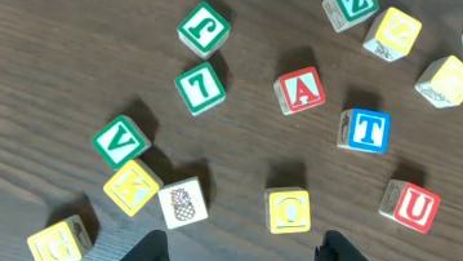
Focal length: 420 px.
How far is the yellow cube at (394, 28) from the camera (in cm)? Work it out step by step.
Actual span ~ 3.8 cm
Edges: (381, 56), (403, 13)
Span in the image = sqrt((403 - 381)**2 + (56 - 13)**2) = 48 px
Depth = focal length * actual span / span in the image = 420 * 3.8 / 48 = 33.2 cm
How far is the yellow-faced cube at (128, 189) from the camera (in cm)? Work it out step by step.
Actual span ~ 3.3 cm
Edges: (116, 202), (148, 169)
Span in the image = sqrt((148 - 116)**2 + (202 - 169)**2) = 46 px
Depth = focal length * actual span / span in the image = 420 * 3.3 / 46 = 30.1 cm
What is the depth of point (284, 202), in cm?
31.3
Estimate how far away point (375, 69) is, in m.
0.358
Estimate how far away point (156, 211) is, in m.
0.333
